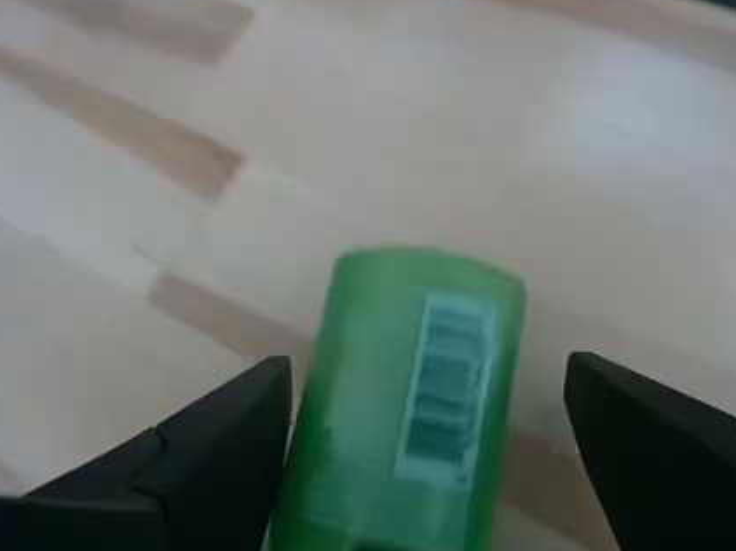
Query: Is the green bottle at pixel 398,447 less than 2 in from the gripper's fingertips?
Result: yes
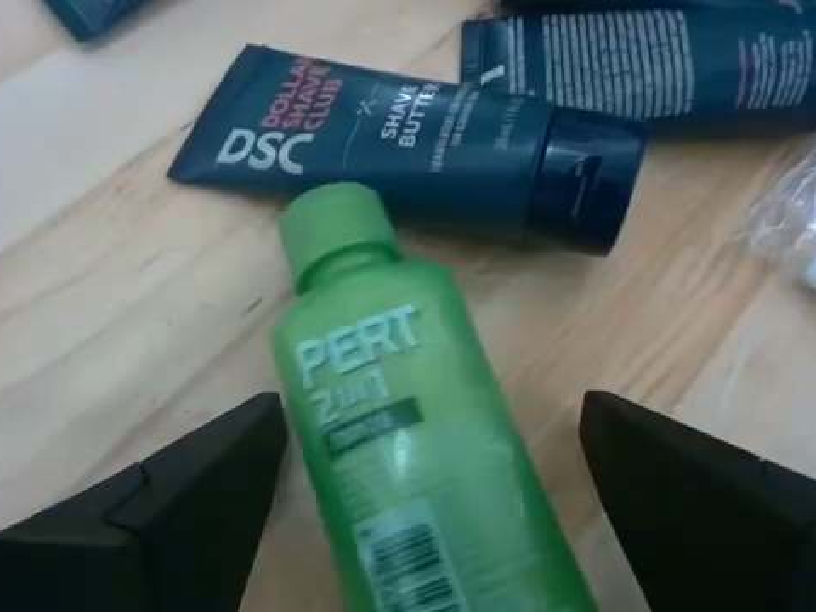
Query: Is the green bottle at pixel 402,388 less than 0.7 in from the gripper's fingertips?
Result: no
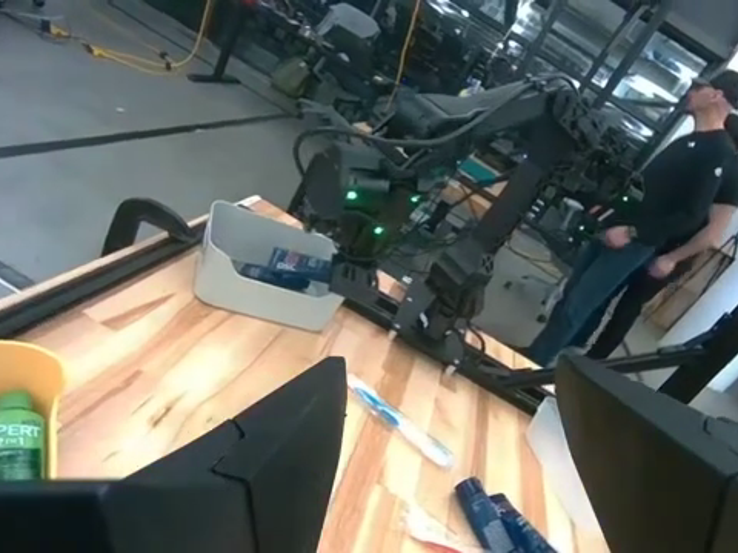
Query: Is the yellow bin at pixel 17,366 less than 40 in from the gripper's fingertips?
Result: yes
